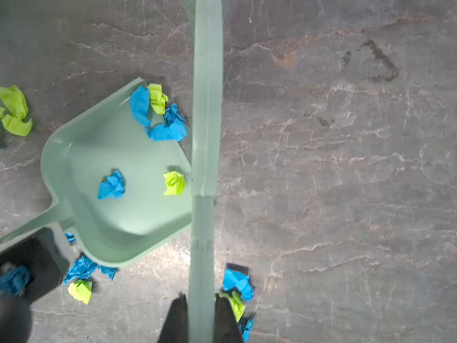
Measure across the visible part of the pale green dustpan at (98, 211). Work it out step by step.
Physical size ≈ 14.4 cm
Edge pixels: (50, 136), (131, 262)
Size in pixels = sqrt((131 - 50)^2 + (262 - 136)^2) = 150 px
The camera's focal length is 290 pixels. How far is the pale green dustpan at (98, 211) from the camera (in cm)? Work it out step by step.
Depth = focal length * physical size / size in pixels = 290 * 14.4 / 150 = 27.8 cm
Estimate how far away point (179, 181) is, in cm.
29.2
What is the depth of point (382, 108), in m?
0.26
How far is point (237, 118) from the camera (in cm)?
28.2
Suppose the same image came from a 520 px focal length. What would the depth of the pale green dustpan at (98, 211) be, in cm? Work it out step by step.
Depth = focal length * physical size / size in pixels = 520 * 14.4 / 150 = 49.9 cm
